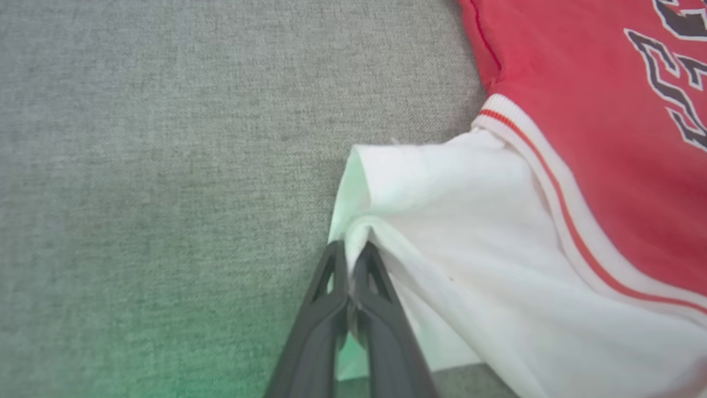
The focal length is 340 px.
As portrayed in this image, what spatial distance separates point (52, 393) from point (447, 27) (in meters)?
0.182

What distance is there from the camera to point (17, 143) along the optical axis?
0.100 m

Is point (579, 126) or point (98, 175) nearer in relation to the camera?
point (98, 175)

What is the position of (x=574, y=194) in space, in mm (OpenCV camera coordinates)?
(77, -2, 115)

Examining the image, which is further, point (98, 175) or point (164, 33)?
point (164, 33)

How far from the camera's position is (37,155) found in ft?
0.327

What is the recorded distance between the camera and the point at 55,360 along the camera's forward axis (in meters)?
0.082

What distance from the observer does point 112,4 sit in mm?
125

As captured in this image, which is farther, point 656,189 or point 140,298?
point 656,189

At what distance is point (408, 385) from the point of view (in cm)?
5.9

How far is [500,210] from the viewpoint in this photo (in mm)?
109

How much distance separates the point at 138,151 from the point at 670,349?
0.593 feet

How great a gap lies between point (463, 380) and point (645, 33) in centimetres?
19.5

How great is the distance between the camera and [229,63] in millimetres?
121

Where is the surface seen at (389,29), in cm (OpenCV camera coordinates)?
(1.5, -6.9, 13.9)

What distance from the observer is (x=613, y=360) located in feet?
0.326

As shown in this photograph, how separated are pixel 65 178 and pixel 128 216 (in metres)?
0.023

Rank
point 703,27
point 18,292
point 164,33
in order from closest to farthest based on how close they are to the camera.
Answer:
point 18,292, point 164,33, point 703,27

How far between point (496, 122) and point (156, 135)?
0.371 ft

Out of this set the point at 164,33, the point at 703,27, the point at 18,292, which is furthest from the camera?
the point at 703,27

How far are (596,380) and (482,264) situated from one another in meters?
0.051

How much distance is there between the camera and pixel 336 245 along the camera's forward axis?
0.095 meters

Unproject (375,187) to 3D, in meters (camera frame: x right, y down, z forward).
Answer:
(0.006, -0.003, 0.093)
